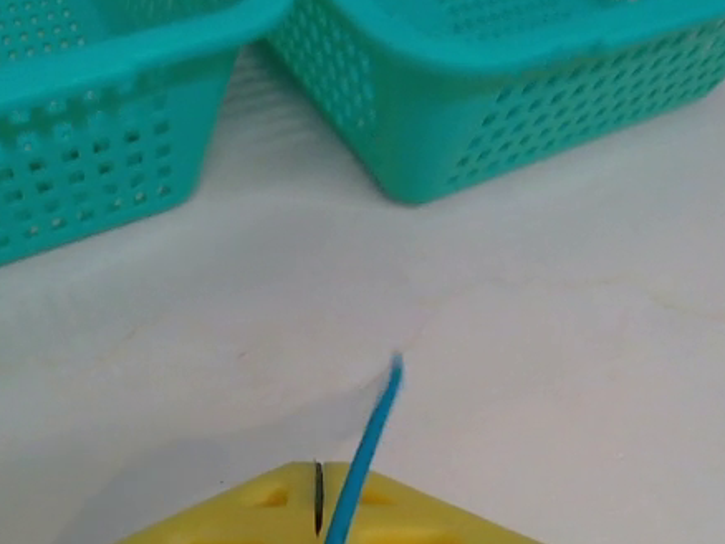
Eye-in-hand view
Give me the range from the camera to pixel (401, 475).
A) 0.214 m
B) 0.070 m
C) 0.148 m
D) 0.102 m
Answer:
A
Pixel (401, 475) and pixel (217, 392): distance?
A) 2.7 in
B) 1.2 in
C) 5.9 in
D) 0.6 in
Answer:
A
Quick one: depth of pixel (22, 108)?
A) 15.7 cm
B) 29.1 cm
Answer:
A
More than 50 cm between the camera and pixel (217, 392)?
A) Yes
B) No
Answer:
B
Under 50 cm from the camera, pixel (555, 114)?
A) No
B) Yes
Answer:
B
